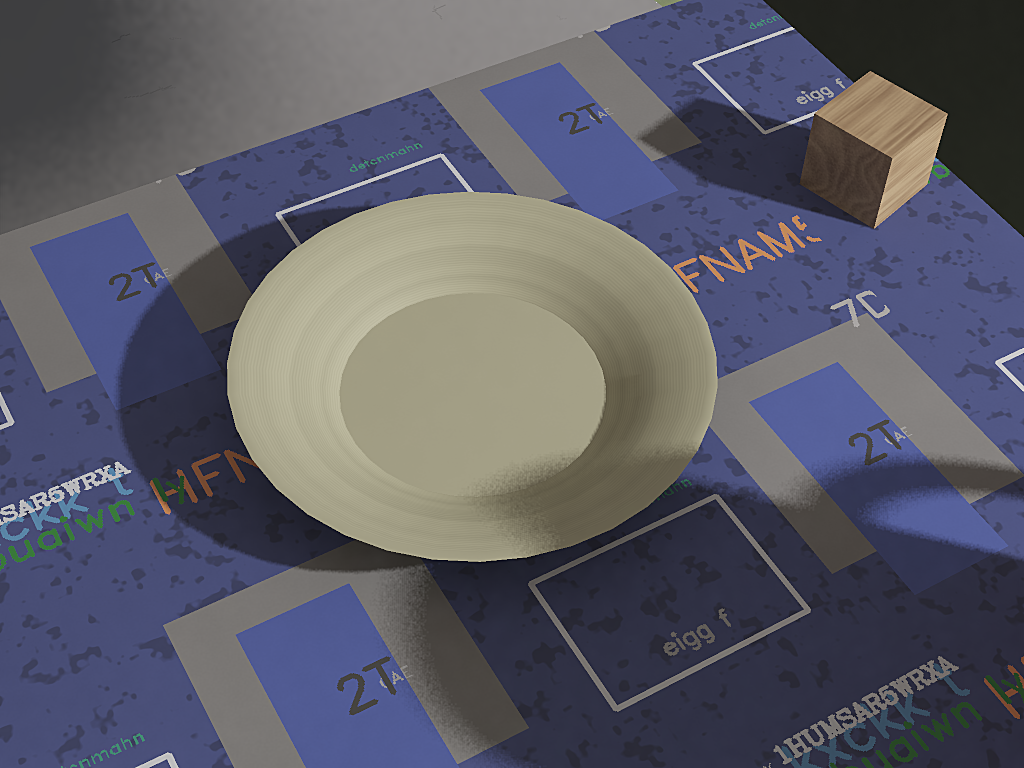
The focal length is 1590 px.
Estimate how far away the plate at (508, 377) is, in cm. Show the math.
Actual size ≈ 14.0 cm
Endpoints: (227, 377), (716, 377)
Size in pixels = 716 - 227 = 489 px
Distance = focal length · actual size / size in pixels = 1590 · 14.0 / 489 = 45.5 cm
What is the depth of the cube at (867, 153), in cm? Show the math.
Actual size ≈ 4.4 cm
Endpoints: (838, 207), (903, 89)
Size in pixels = √((903 - 838)² + (207 - 89)²) = 135 px
Distance = focal length · actual size / size in pixels = 1590 · 4.4 / 135 = 51.8 cm
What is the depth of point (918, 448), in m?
0.466
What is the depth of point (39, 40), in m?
0.582
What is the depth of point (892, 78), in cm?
100.9
